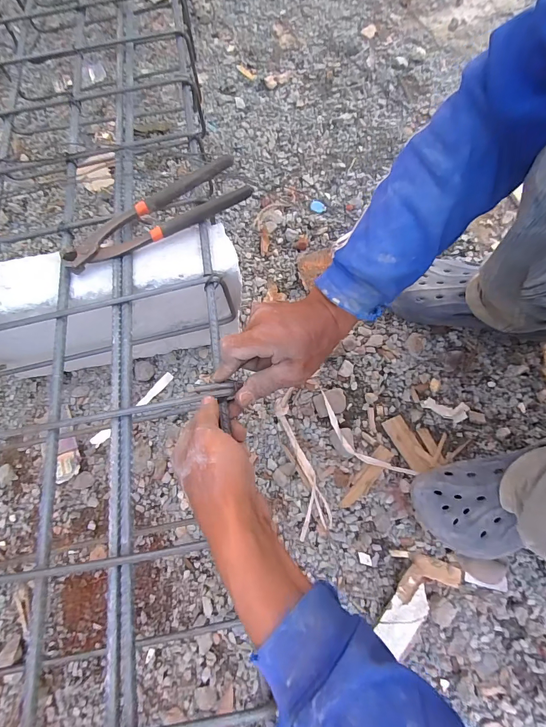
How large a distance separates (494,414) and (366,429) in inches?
7.20

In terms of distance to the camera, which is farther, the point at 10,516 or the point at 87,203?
the point at 87,203

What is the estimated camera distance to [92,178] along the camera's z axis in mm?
656

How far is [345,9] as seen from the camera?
2.729 ft

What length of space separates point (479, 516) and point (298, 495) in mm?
217

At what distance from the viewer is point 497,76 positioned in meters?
0.223

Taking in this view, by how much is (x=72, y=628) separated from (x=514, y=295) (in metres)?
0.685

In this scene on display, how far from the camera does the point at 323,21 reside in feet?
2.670

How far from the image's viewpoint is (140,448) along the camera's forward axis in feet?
1.671

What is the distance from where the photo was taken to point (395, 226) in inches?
11.72

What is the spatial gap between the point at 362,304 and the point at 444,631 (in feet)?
1.355

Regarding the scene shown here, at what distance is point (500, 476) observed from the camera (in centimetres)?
44.5

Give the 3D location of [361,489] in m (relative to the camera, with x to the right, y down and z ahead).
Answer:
(0.118, 0.168, 0.493)

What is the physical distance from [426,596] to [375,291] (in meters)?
0.390

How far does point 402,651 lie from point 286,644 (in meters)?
0.338

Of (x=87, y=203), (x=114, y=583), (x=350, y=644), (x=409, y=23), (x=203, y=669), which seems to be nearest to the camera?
(x=350, y=644)

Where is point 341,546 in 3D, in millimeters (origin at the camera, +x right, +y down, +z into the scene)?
(89, 242, 492)

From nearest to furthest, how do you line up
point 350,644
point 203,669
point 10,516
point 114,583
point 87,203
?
point 350,644
point 114,583
point 203,669
point 10,516
point 87,203

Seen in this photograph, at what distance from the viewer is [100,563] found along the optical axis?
282 millimetres

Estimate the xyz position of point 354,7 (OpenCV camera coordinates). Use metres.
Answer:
(0.202, -0.896, 0.832)

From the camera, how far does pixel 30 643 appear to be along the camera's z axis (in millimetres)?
454

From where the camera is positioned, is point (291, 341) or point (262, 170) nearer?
point (291, 341)

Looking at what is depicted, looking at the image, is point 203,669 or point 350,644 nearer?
point 350,644
